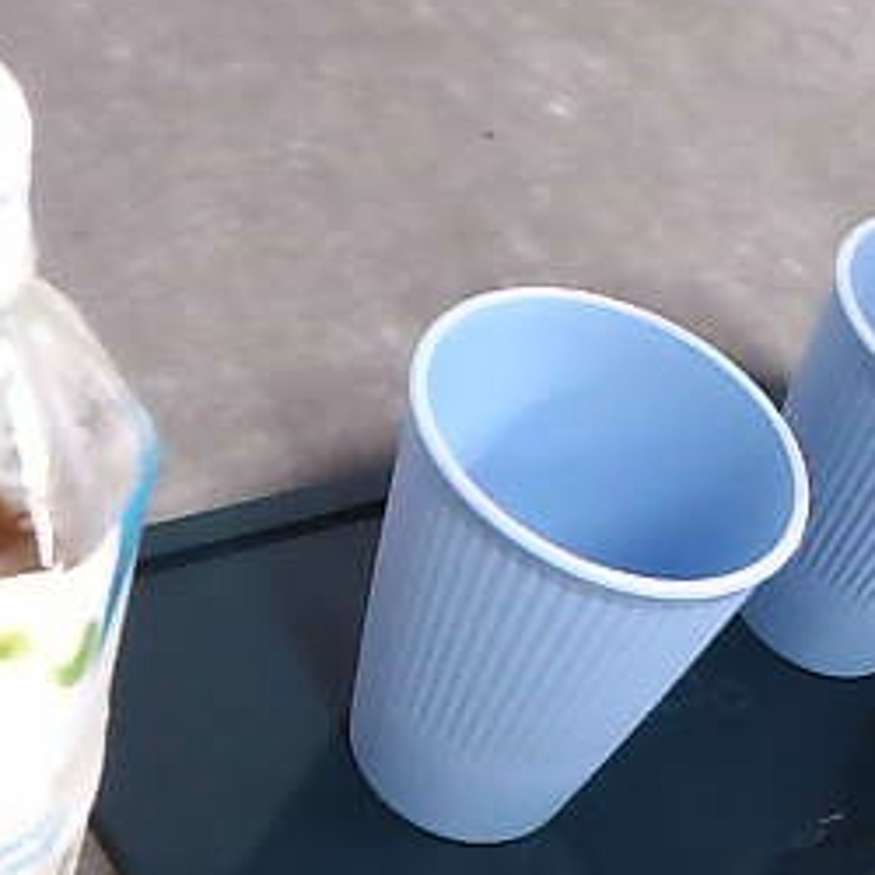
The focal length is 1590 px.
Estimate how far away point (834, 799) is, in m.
0.422
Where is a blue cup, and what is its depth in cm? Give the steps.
Location: (600, 484)
Edge pixels: (538, 826), (633, 309)
Size in pixels = √((633 - 538)² + (826 - 309)²) = 526 px
Physical size ≈ 11.9 cm
Depth = focal length · physical size / size in pixels = 1590 · 11.9 / 526 = 36.0 cm
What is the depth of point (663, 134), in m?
0.610
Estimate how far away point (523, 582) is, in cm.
29.4
